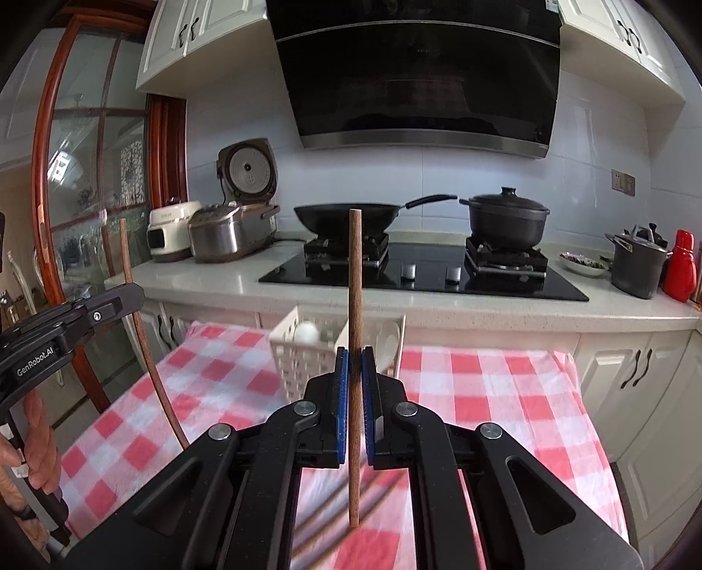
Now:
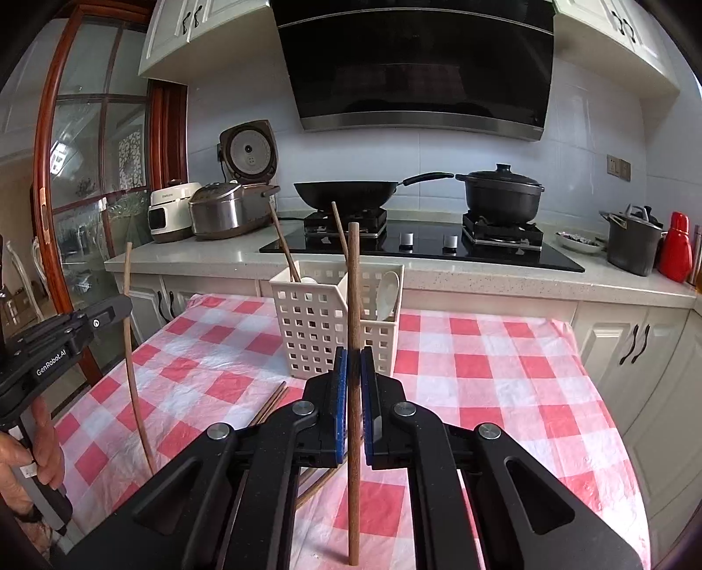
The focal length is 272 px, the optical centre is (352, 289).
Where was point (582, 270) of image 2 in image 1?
[586, 299]
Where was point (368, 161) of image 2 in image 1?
[370, 181]
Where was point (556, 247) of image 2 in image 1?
[560, 270]
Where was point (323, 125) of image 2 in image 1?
[323, 144]
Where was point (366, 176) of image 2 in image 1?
[368, 196]
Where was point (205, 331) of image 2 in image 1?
[206, 366]
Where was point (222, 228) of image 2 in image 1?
[222, 252]
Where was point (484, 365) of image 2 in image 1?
[483, 407]
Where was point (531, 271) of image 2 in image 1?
[534, 303]
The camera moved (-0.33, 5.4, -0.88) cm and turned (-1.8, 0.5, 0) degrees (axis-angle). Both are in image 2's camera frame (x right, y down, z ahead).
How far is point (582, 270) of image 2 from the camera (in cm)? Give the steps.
Match in image 1: (586, 299)
Lens distortion: too large to triangulate
Estimated depth ≈ 46.4 cm
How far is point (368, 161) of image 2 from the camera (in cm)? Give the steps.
Match in image 1: (370, 181)
Lens distortion: too large to triangulate
Estimated depth ≈ 98.0 cm
